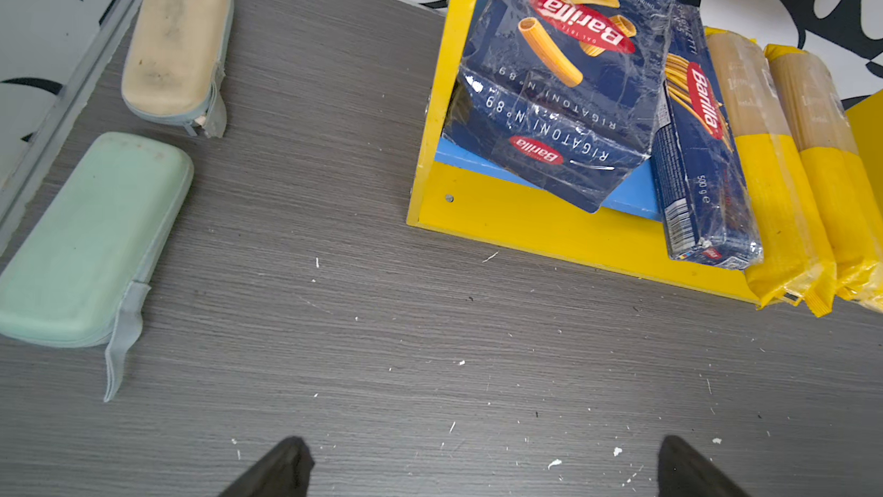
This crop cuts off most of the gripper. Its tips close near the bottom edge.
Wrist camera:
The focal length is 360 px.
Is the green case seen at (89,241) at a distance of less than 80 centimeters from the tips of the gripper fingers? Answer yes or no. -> Yes.
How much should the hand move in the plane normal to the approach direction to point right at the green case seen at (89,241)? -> 30.6 centimeters to the left, 3.3 centimeters down.
